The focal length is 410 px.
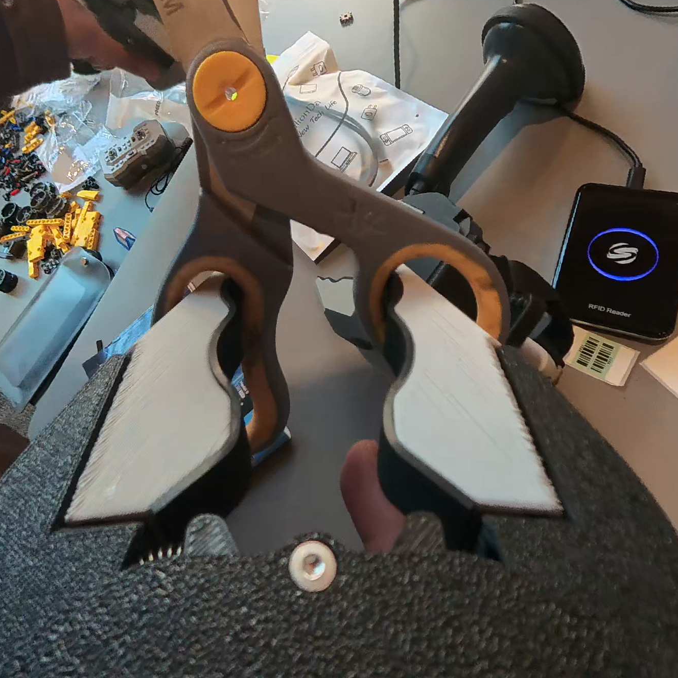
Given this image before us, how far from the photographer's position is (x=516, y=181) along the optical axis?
0.328 meters

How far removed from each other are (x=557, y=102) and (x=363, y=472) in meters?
0.362

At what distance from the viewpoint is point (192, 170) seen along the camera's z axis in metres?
0.426

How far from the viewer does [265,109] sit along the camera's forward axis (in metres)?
0.091

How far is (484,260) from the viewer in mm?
116

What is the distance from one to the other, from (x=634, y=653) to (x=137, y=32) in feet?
1.463

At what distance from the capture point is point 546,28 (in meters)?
0.263

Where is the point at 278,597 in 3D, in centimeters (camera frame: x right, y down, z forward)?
(-0.7, 3.0, 5.2)

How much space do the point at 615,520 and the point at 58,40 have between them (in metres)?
0.476

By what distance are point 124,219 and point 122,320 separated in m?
0.230

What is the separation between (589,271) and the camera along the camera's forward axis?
0.282 meters

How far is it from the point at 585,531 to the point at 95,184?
2.326 feet

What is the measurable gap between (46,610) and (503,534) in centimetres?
6.1

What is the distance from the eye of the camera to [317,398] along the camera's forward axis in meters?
0.323

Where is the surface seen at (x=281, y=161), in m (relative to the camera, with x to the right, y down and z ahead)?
(-0.015, -0.044, 0.097)

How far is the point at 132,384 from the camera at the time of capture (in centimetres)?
8.2

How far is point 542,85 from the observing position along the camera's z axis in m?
0.303

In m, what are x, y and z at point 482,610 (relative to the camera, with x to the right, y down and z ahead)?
(0.016, 0.031, 0.052)
